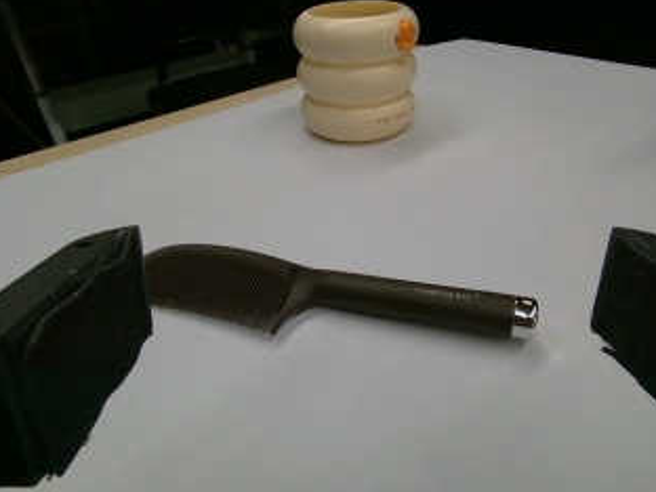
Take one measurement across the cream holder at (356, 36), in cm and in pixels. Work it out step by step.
Actual size ≈ 9.7 cm
Edges: (297, 70), (415, 70)
Size in pixels = 415 - 297 = 118 px
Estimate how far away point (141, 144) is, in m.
0.42
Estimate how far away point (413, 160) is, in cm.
36.5
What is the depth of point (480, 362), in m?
0.20
